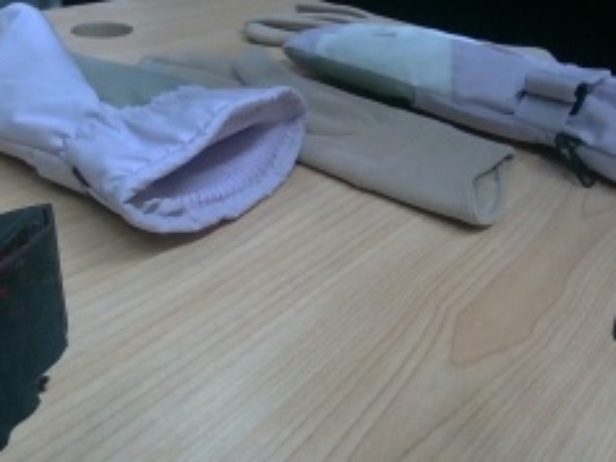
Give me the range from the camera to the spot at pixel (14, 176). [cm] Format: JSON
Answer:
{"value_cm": 25.2}
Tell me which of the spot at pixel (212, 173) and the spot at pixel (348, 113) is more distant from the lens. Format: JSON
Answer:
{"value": "spot at pixel (348, 113)"}
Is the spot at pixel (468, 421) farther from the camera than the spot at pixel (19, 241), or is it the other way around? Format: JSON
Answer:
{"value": "spot at pixel (468, 421)"}
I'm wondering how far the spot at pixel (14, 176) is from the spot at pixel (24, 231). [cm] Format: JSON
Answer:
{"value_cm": 20.0}
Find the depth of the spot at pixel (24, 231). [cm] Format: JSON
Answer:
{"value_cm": 7.7}
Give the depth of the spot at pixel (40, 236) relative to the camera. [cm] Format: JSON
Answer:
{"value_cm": 7.9}
